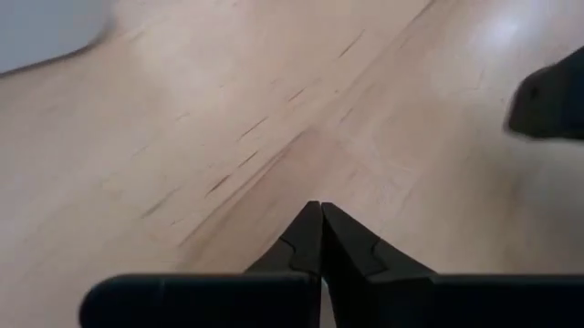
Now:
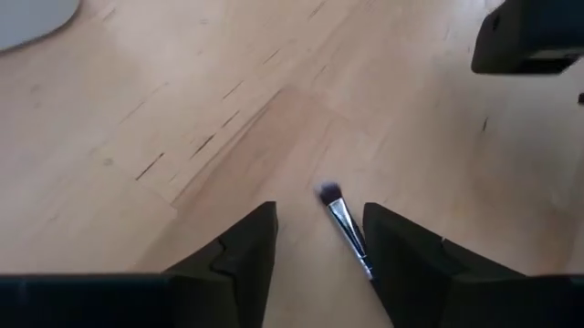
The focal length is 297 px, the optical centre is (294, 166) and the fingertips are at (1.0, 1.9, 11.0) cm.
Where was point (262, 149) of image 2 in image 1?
[277, 197]
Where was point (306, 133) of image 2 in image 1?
[326, 180]
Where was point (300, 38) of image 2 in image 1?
[327, 78]
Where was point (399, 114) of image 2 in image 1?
[427, 165]
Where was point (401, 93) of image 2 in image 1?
[430, 143]
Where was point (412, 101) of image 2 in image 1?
[442, 153]
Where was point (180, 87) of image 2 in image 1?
[199, 121]
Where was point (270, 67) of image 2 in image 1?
[294, 107]
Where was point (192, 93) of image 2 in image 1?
[211, 128]
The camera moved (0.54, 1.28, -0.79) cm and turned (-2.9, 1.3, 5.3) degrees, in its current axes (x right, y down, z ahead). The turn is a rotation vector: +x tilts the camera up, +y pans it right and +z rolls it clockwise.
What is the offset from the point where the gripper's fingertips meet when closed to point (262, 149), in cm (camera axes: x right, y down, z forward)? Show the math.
Same point in image 1: (277, 197)
Lens distortion: small
Without the rotation = (277, 197) rotated by (2.9, -1.3, -5.3) degrees = (273, 184)
Disparity in y = 184 - 149 = 35 px
Pixels from centre = 184 - 166 = 18 px
Depth = (focal length * move down - pixels from centre * move ahead) / disparity = (297 * 1.28 - 18 * (-0.79)) / 35 = (380.16 - (-14.22)) / 35 = 394.38 / 35 = 11.3 cm
Right of the camera = (x - centre x) * depth / focal length = (262 - 294) * 11.3 / 297 = -1.2 cm
Down from the camera = (y - centre y) * depth / focal length = (149 - 166) * 11.3 / 297 = -0.6 cm
Offset = (right, down, depth) - fingertips = (-1.2, -0.6, 11.3) - (1.0, 1.9, 11.0) = (-2.2, -2.5, 0.3) cm
If I closed now, would that point be between the fingertips? no
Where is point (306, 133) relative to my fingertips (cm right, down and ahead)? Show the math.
Same point in image 1: (326, 180)
Lens distortion: small
Without the rotation = (326, 180) rotated by (2.9, -1.3, -5.3) degrees = (320, 162)
Disparity in y = 162 - 133 = 29 px
Pixels from centre = 162 - 166 = -4 px
Depth = (focal length * move down - pixels from centre * move ahead) / disparity = (297 * 1.28 - (-4) * (-0.79)) / 29 = (380.16 - 3.16) / 29 = 377 / 29 = 13.0 cm
Right of the camera = (x - centre x) * depth / focal length = (306 - 294) * 13.0 / 297 = 0.5 cm
Down from the camera = (y - centre y) * depth / focal length = (133 - 166) * 13.0 / 297 = -1.4 cm
Offset = (right, down, depth) - fingertips = (0.5, -1.4, 13.0) - (1.0, 1.9, 11.0) = (-0.5, -3.3, 2.0) cm
If I closed now, would that point be between the fingertips? no
